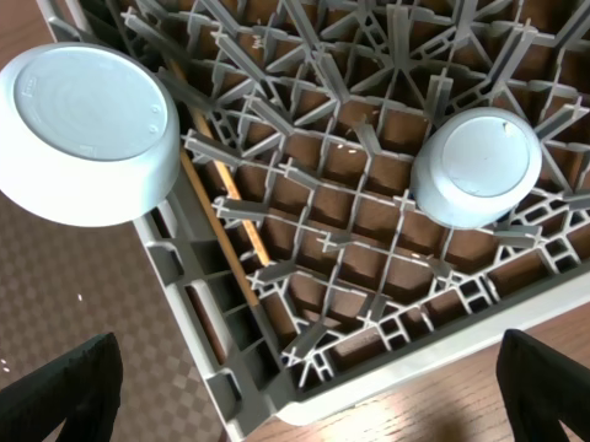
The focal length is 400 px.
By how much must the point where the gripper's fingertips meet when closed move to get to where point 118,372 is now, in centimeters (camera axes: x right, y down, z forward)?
(-4.6, 0.2, 0.3)

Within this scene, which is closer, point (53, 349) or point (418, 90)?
point (418, 90)

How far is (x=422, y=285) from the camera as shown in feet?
1.014

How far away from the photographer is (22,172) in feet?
0.742

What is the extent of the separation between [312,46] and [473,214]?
0.196 metres

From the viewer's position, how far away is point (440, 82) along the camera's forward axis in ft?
0.743

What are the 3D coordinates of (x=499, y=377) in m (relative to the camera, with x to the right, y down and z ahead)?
(0.051, 0.039, 0.096)

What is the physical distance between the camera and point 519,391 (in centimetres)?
8.7

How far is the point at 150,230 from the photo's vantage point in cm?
27.3

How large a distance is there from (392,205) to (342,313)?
98 millimetres

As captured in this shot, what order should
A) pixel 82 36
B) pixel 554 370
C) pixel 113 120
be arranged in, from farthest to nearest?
pixel 82 36 > pixel 113 120 > pixel 554 370

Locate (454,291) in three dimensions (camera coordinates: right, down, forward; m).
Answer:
(0.122, 0.054, 0.300)

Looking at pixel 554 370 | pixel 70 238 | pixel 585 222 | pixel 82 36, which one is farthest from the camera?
pixel 70 238

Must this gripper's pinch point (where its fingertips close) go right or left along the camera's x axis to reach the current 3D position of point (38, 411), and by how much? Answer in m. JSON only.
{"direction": "left", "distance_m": 0.047}

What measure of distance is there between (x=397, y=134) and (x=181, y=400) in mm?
304

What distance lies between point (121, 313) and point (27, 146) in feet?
0.704

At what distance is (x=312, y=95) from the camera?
13.24 inches

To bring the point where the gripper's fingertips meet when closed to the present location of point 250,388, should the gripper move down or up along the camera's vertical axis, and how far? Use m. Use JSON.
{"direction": "down", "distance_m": 0.083}

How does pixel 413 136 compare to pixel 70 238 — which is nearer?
pixel 413 136

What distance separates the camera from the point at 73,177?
0.744ft

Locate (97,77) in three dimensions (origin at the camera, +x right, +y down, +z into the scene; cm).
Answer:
(-12.0, -8.7, 24.6)

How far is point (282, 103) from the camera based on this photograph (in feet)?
1.115

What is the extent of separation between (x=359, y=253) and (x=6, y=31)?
1.470 feet

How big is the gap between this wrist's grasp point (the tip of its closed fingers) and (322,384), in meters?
0.245

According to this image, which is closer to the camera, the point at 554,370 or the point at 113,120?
the point at 554,370

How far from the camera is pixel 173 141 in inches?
10.26
